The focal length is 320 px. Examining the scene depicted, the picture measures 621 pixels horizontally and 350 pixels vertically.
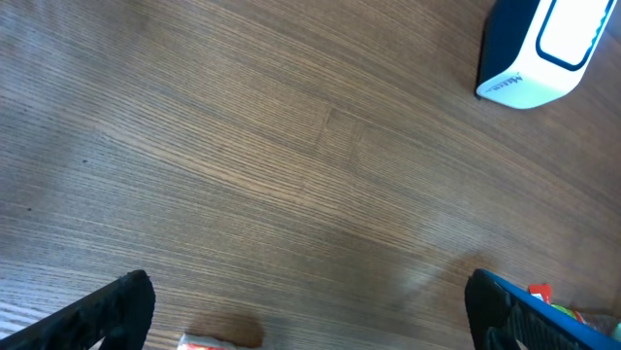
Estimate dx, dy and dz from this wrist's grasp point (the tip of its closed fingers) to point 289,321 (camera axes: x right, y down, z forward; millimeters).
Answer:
(-18, 92, 176)

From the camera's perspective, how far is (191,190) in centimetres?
24.8

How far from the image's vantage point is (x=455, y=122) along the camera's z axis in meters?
0.342

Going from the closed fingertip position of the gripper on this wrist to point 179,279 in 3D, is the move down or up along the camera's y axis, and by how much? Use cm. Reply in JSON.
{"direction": "down", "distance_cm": 4.6}

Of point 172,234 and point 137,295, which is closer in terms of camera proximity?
point 137,295

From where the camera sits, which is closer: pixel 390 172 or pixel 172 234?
pixel 172 234

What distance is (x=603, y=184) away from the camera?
1.402 feet

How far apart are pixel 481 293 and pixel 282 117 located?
0.219m

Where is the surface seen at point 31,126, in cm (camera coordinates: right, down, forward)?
(-19.3, -3.4, 21.4)

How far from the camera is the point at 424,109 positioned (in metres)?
0.328

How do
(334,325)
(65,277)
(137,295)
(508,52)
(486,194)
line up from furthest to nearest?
1. (486,194)
2. (508,52)
3. (334,325)
4. (65,277)
5. (137,295)

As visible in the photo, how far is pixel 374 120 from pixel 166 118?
0.185 meters

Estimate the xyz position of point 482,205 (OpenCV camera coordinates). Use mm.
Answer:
(191, 33, 351)

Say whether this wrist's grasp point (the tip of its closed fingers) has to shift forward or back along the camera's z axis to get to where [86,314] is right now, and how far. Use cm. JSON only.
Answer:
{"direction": "back", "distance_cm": 2.6}

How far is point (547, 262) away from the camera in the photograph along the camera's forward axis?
38.5 centimetres

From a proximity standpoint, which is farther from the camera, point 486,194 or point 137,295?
point 486,194

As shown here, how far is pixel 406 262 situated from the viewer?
1.030ft

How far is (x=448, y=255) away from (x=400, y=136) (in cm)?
13.7

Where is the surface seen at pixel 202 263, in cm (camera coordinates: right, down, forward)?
(-8.7, 7.0, 24.9)

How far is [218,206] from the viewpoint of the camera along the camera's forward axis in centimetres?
25.5

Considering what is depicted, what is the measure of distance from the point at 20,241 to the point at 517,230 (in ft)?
1.534

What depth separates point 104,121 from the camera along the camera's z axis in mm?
229

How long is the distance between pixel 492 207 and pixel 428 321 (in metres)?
0.146

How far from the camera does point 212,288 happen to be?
25.1 cm

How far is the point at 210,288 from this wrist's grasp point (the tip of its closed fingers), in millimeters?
183

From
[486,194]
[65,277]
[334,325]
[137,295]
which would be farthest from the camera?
[486,194]

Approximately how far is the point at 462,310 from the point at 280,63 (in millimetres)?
314
